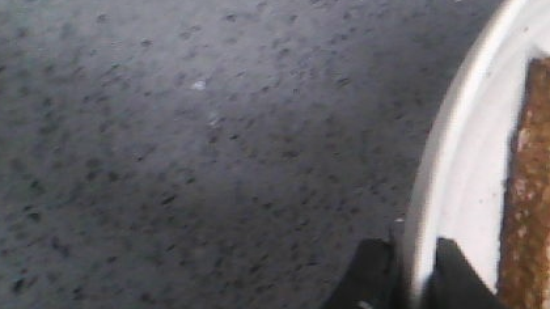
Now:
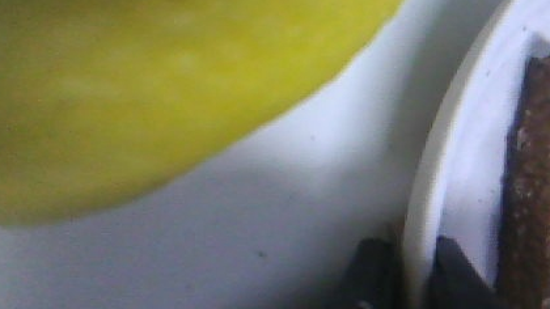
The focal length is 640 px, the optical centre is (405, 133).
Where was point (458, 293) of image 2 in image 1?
on the gripper
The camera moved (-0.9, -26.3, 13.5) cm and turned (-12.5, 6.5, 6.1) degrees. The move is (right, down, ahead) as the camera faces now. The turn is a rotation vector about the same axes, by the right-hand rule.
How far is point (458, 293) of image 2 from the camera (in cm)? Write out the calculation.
Same point in image 1: it moves with the camera, so can't triangulate
Depth ≈ 9.7 cm
